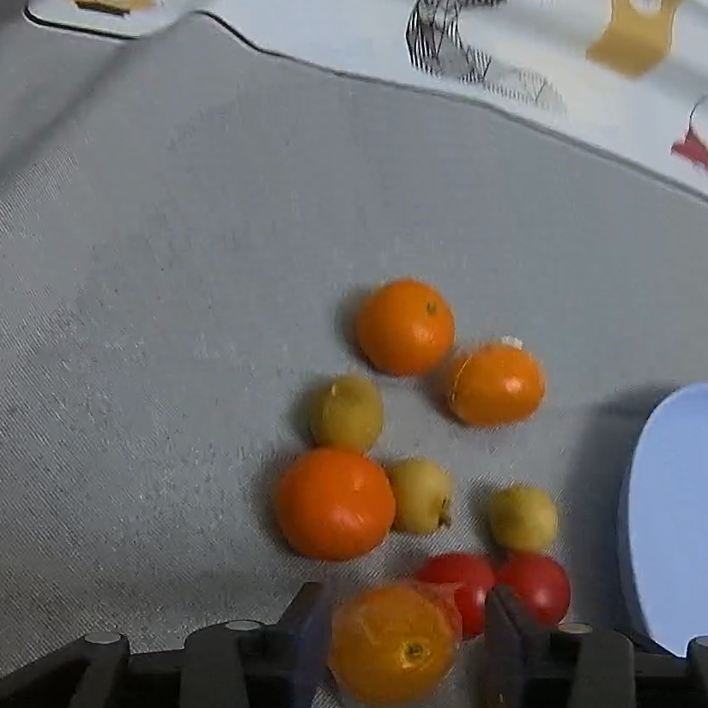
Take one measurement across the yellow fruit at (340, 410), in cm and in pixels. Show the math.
Physical span ≈ 2.6 cm
Edge pixels: (310, 405), (383, 417)
Span in pixels = √((383 − 310)² + (417 − 405)²) = 74 px
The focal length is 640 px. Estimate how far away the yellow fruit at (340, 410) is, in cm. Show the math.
Depth = focal length × physical span / span in pixels = 640 × 2.6 / 74 = 22.5 cm
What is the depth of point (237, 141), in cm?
27.5
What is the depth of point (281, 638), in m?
0.11
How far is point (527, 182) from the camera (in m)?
0.36
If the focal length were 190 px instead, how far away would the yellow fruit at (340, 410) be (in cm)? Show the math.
Depth = focal length × physical span / span in pixels = 190 × 2.6 / 74 = 6.7 cm
